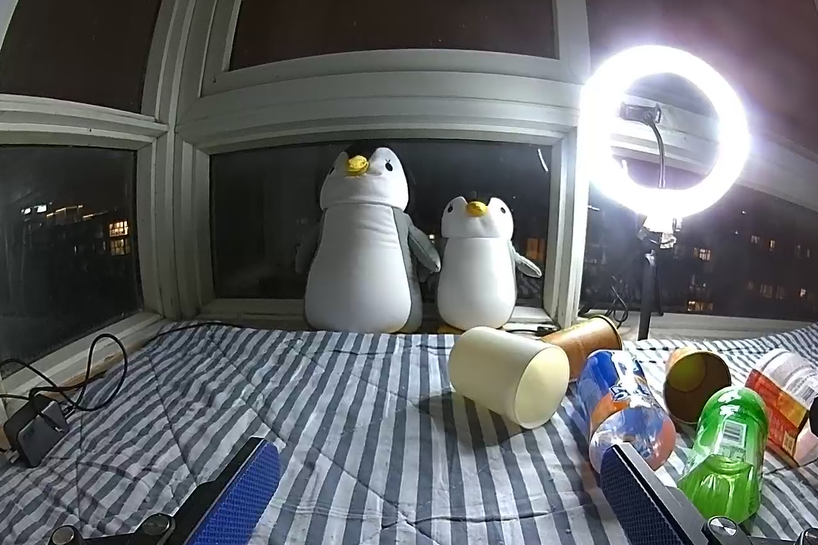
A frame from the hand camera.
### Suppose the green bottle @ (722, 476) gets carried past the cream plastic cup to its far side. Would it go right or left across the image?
left

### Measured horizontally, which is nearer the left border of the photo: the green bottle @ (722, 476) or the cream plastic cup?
the cream plastic cup

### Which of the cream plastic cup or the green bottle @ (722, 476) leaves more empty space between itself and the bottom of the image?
the cream plastic cup

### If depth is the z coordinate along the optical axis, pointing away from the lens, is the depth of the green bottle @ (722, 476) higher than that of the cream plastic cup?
no

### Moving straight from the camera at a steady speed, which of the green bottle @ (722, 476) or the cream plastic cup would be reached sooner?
the green bottle

